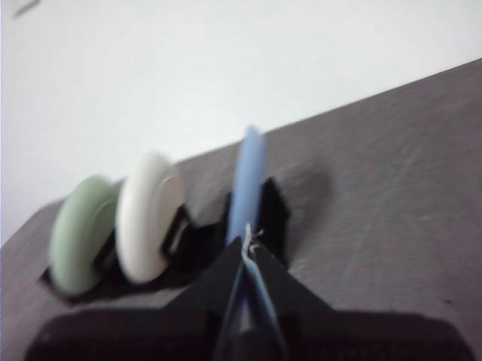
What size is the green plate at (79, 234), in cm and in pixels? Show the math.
Physical size ≈ 18.4 cm
Edges: (65, 294), (98, 175)
Size in the image = sqrt((98 - 65)^2 + (294 - 175)^2) = 123 px
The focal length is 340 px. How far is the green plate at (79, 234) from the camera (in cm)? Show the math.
Depth = focal length * physical size / size in the image = 340 * 18.4 / 123 = 50.9 cm
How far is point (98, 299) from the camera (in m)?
0.565
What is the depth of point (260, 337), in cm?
9.6
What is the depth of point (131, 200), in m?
0.424
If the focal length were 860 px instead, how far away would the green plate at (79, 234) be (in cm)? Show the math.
Depth = focal length * physical size / size in the image = 860 * 18.4 / 123 = 128.7 cm
